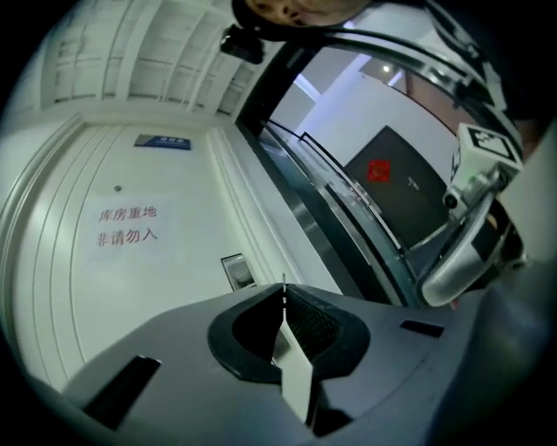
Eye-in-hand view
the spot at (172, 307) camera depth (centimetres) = 21.5
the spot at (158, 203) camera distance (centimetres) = 32.6
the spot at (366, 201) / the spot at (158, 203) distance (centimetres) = 147.8
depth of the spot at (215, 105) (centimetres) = 90.7
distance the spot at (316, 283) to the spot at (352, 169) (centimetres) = 367.0
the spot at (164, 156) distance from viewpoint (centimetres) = 43.1
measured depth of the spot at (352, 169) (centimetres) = 319.8
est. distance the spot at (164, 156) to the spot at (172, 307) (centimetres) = 59.0
